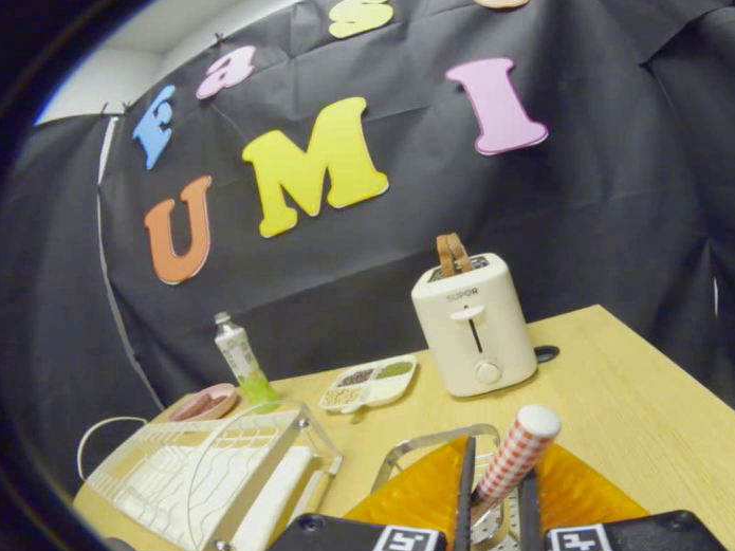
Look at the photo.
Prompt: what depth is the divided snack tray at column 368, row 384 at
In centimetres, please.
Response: 52.5cm

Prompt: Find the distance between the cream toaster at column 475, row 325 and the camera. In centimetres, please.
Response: 34.8cm

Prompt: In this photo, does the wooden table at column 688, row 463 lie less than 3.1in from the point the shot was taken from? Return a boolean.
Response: false

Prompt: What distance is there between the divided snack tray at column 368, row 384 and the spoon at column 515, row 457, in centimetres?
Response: 47.3cm

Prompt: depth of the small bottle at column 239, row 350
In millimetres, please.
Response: 573mm

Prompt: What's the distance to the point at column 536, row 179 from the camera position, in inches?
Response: 24.2in

